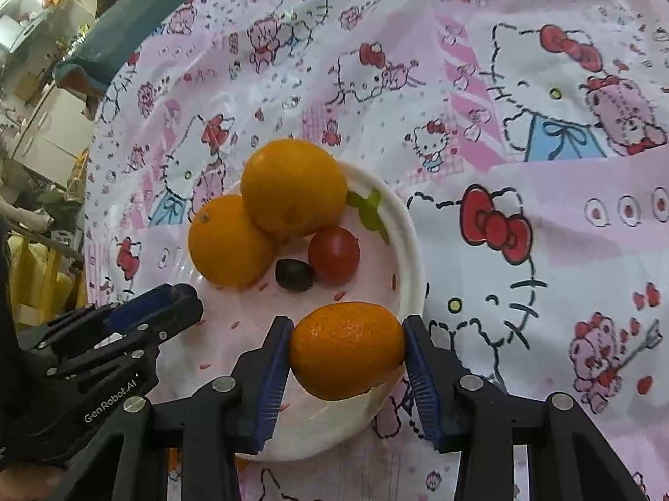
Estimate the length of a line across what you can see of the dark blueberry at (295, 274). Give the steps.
Physical span ≈ 2.2 cm
Edge pixels: (295, 258), (295, 292)
Apparent span = 292 − 258 = 34 px
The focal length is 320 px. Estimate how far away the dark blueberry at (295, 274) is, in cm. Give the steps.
Depth = focal length × physical span ÷ apparent span = 320 × 2.2 ÷ 34 = 20.7 cm
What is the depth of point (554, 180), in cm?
13.9
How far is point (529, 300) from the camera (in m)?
0.13
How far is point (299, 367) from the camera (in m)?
0.10
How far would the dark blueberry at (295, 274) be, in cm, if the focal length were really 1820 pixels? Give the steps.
Depth = focal length × physical span ÷ apparent span = 1820 × 2.2 ÷ 34 = 117.8 cm
